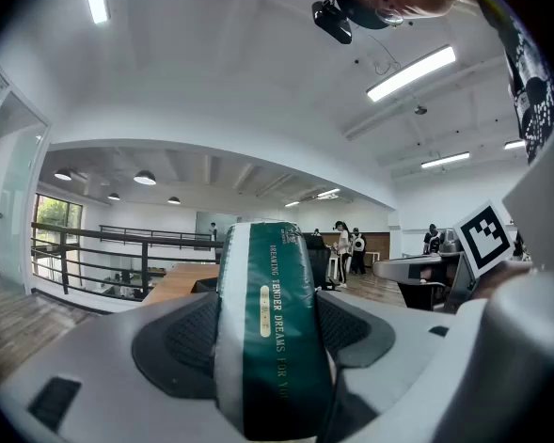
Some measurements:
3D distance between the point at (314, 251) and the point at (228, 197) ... 6.20 meters
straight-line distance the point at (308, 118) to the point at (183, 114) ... 2.19 meters
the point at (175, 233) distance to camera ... 5.83 meters
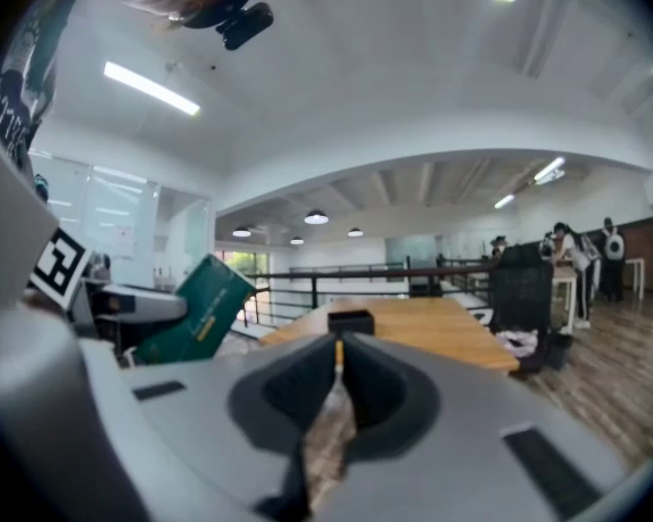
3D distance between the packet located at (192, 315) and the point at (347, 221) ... 7.65 meters
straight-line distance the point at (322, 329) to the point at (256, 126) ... 3.61 meters
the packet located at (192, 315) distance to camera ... 0.18 meters
